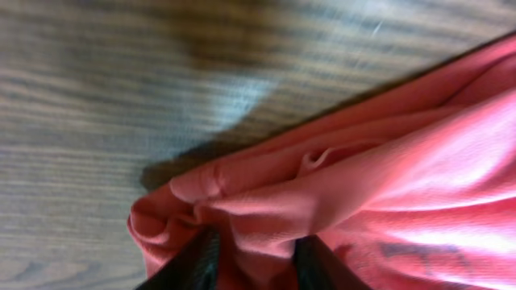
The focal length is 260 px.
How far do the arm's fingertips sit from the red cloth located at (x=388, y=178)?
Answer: The fingertips are 5.0 cm from the red cloth located at (x=388, y=178).
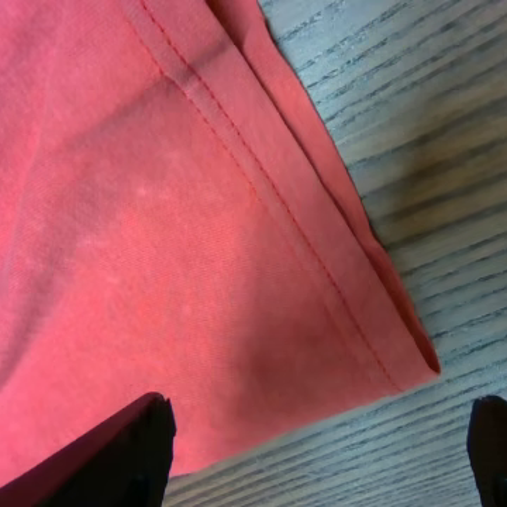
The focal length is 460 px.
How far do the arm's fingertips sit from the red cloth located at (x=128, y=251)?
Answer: The fingertips are 8.8 cm from the red cloth located at (x=128, y=251).
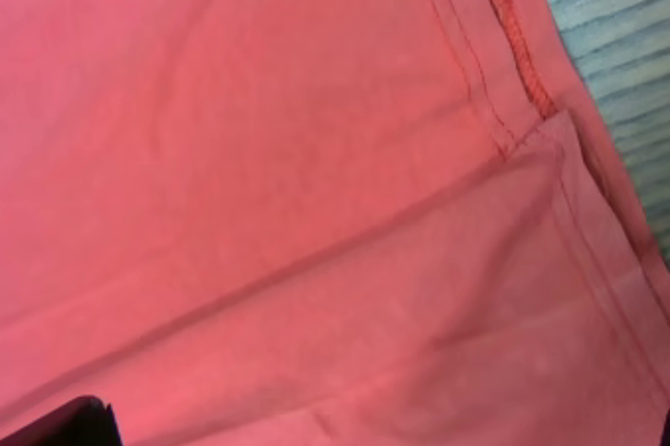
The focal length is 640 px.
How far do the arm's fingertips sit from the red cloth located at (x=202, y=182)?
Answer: The fingertips are 19.7 cm from the red cloth located at (x=202, y=182).
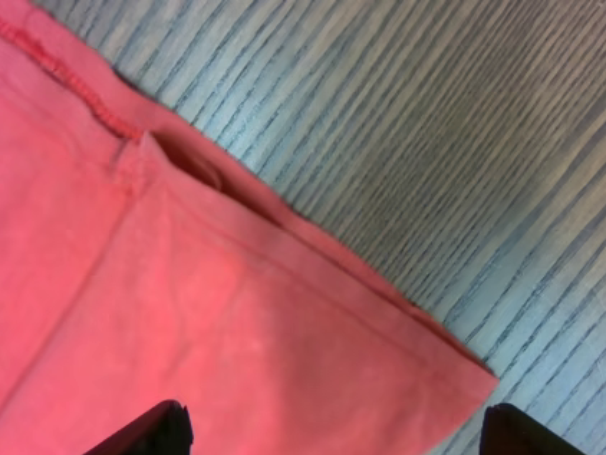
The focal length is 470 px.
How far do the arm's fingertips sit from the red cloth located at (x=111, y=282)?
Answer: The fingertips are 13.5 cm from the red cloth located at (x=111, y=282).
